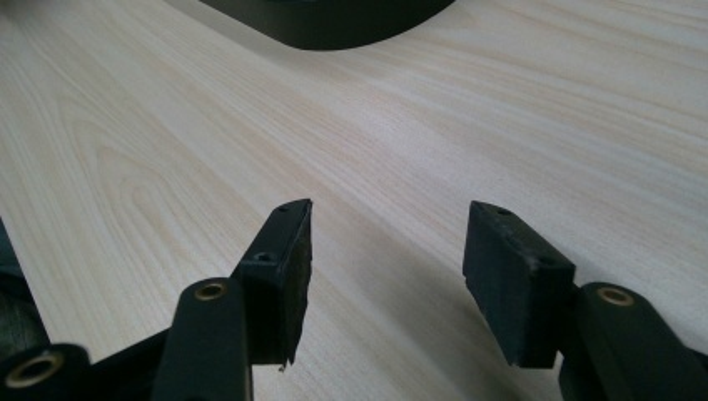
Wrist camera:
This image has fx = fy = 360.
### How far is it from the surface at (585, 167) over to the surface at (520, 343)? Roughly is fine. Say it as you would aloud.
eighty-one millimetres

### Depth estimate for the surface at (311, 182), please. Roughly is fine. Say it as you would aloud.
one hundred fifty-nine millimetres

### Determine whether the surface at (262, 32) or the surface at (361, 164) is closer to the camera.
the surface at (361, 164)

